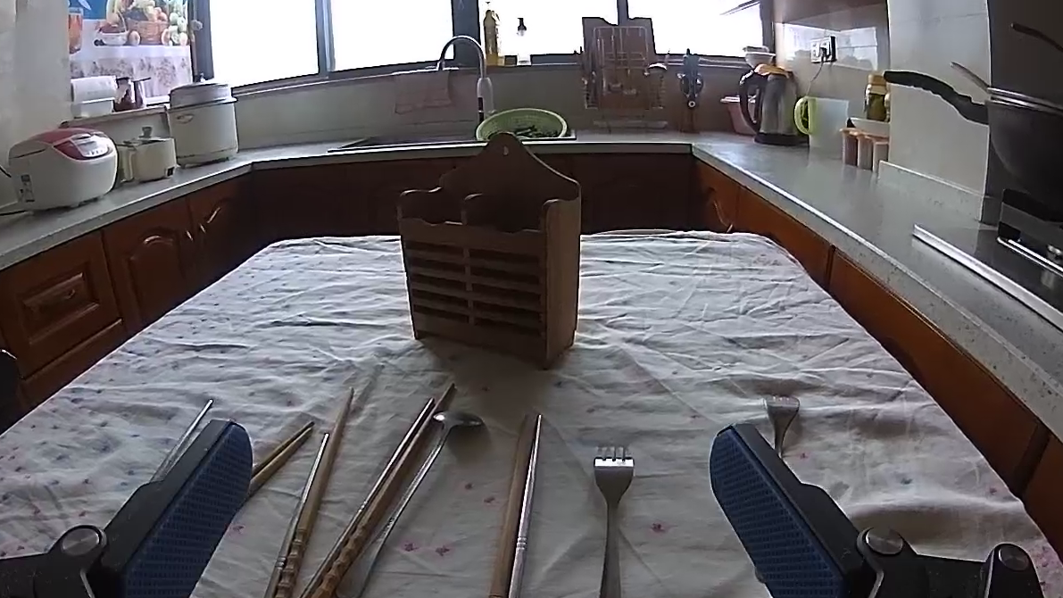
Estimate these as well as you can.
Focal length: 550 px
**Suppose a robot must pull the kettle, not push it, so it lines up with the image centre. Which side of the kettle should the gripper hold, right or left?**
left

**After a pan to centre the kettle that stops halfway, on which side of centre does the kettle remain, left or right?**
right

